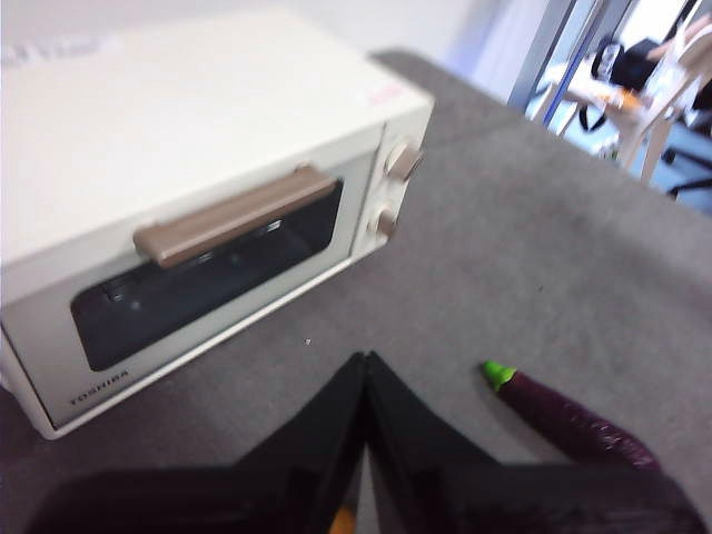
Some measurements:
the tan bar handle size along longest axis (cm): 13.5
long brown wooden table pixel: Not in frame
